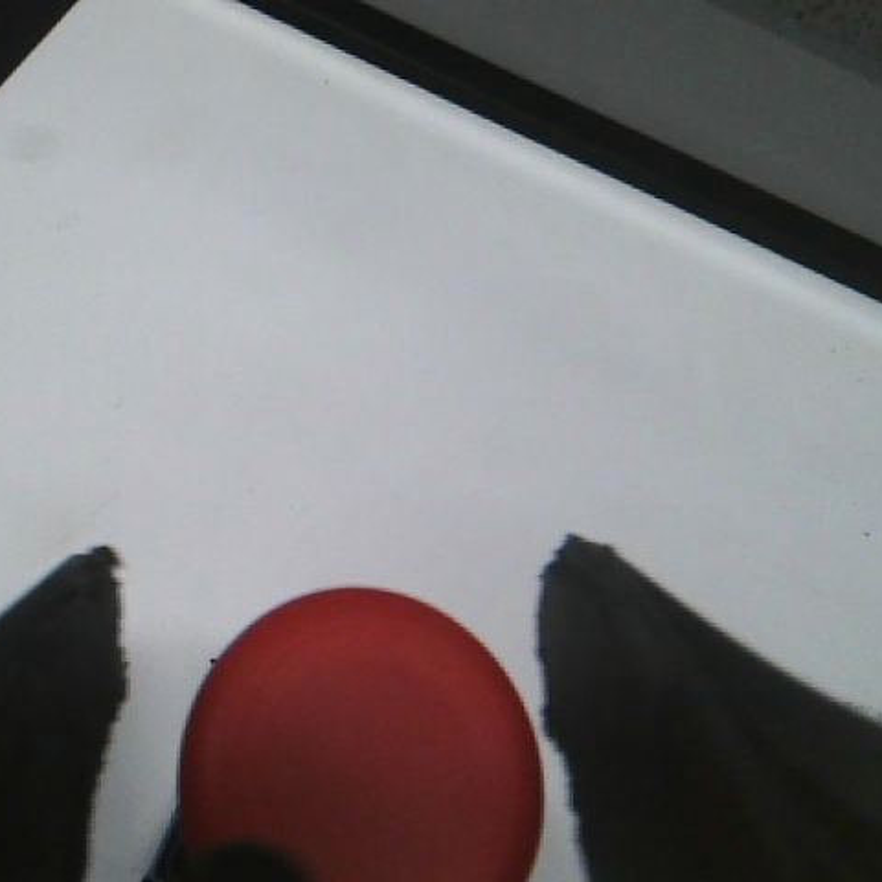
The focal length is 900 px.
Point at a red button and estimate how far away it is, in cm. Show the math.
Position in the image: (361, 739)
Edge pixels: (186, 735), (533, 735)
Size in pixels = 533 - 186 = 347 px
Physical size: about 3.8 cm
Distance from the camera = focal length * physical size / size in pixels = 900 * 3.8 / 347 = 9.9 cm
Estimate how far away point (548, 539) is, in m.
0.20
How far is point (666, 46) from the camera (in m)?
0.22
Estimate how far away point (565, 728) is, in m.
0.10
